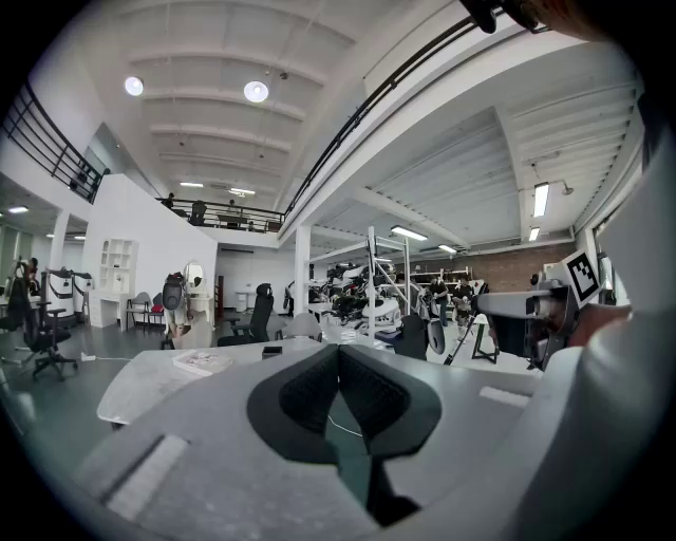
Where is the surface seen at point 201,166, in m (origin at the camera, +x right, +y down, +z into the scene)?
(-6.067, -4.519, 5.097)

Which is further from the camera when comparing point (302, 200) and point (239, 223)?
point (239, 223)

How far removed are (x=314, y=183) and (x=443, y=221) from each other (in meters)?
3.17

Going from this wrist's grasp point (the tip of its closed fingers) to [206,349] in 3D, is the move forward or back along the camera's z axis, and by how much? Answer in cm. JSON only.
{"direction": "forward", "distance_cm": 68.1}

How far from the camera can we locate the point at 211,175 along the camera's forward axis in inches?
231.60

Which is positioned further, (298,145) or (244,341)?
(298,145)

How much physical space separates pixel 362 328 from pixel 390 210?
210.4cm

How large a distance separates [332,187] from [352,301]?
1.61m

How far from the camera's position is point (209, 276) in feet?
10.33

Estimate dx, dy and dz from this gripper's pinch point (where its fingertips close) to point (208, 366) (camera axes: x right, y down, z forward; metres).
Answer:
(-0.606, 0.406, 0.441)

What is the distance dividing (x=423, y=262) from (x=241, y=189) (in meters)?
9.07

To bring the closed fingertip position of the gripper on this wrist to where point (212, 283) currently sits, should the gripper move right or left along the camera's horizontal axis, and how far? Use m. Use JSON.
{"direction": "left", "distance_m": 2.913}

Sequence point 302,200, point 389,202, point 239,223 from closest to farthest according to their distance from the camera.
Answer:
point 389,202 → point 302,200 → point 239,223

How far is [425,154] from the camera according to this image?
159.5 cm

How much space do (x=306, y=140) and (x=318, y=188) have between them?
112.65 inches

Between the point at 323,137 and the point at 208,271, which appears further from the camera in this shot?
the point at 323,137

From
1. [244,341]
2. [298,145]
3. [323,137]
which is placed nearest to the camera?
[244,341]

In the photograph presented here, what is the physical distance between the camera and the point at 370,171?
1.67 m

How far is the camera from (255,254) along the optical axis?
221.95 inches

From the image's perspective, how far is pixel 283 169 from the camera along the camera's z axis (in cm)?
630.9

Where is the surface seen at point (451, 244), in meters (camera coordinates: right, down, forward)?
(3.961, -0.794, 4.820)

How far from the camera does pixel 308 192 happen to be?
267.8 cm

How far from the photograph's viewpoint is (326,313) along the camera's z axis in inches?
85.14

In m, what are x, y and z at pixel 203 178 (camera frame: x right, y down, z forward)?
(-6.500, -4.352, 5.780)

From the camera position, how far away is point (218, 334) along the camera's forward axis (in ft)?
9.53

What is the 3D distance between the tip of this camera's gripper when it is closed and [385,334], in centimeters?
162.1

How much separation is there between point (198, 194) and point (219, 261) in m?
4.29
